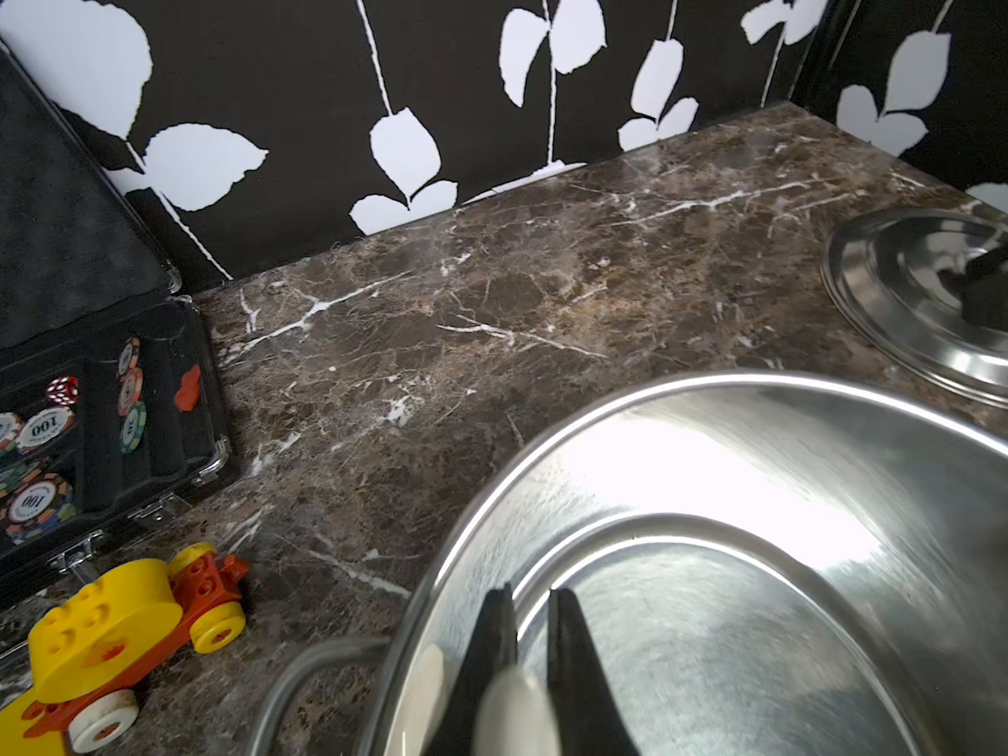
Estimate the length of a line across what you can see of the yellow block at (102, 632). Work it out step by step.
Physical span: about 4.7 cm
Edges: (75, 595), (127, 667)
Span in pixels = sqrt((127 - 75)^2 + (667 - 595)^2) = 89 px
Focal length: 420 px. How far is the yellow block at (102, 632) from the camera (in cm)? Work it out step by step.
Depth = focal length * physical span / span in pixels = 420 * 4.7 / 89 = 22.2 cm
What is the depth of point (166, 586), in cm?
24.5
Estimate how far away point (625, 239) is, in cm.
49.0
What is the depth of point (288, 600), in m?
0.284
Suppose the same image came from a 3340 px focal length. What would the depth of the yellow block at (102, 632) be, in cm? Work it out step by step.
Depth = focal length * physical span / span in pixels = 3340 * 4.7 / 89 = 176.4 cm
